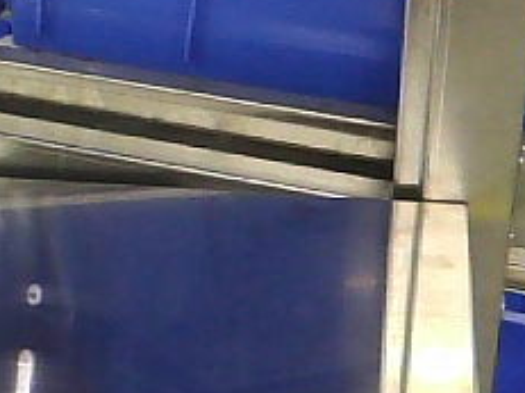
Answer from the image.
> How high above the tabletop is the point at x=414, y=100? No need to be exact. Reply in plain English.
It's 6 cm up.
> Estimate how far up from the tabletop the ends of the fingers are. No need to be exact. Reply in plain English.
I'd estimate 23 cm.
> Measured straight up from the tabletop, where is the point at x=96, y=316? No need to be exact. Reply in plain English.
It's 0 cm up.
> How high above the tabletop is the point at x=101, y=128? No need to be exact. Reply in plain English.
It's 2 cm up.
